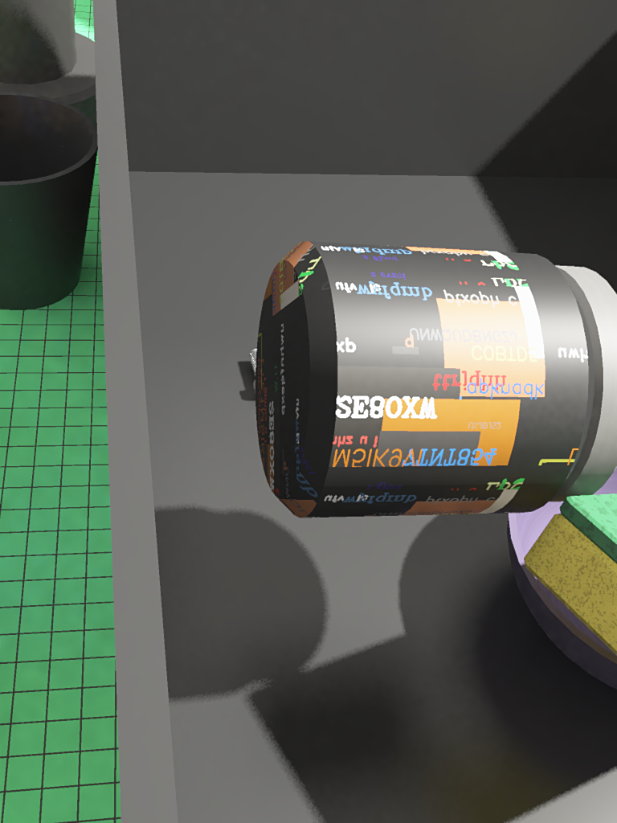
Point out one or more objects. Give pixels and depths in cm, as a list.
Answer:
- jar (434, 381): 25.5 cm

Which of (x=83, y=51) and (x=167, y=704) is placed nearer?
(x=167, y=704)

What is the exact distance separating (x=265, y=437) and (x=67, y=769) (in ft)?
0.453

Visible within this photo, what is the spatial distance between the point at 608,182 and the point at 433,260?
44.1 cm

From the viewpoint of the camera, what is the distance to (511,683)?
0.369 metres

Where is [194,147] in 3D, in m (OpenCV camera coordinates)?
(-0.073, -0.168, 0.593)

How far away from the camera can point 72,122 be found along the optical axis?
1.592 feet

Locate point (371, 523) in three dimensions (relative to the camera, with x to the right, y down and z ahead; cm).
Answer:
(2.8, 5.0, 41.8)

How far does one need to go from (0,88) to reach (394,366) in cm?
44.4

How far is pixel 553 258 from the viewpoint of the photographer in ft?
1.920

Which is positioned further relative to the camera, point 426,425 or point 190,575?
point 190,575

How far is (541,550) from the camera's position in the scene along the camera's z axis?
29.1 centimetres

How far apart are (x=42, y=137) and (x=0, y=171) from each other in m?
0.031

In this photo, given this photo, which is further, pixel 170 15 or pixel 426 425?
pixel 170 15

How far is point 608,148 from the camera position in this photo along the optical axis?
2.126 feet

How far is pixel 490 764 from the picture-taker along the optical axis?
0.344 m

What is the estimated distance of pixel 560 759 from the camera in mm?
349

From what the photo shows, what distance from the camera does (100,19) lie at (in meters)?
0.249
